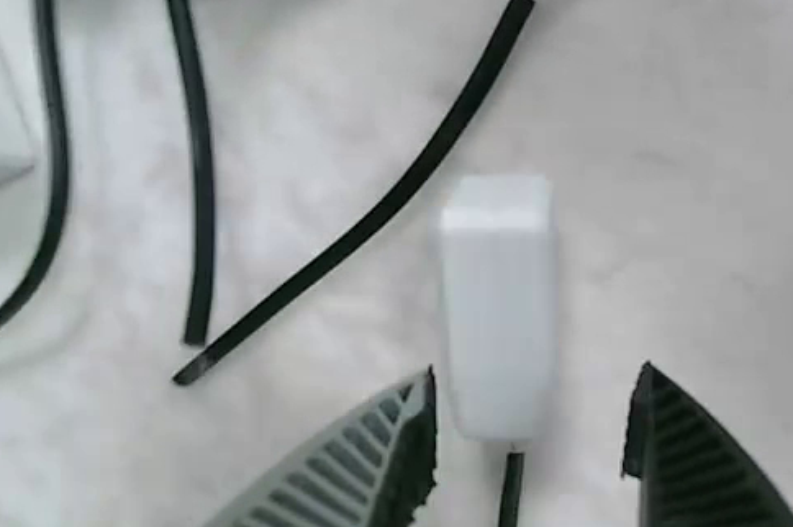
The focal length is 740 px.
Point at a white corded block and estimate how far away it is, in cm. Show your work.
Position in the image: (497, 298)
Opposite edges: (491, 175), (510, 442)
Apparent size = sqrt((510 - 491)**2 + (442 - 175)**2) = 268 px
Physical size ~ 5.7 cm
Distance = focal length * physical size / apparent size = 740 * 5.7 / 268 = 15.7 cm
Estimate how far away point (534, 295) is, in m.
0.146
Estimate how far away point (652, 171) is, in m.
0.159
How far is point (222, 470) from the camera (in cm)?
19.1
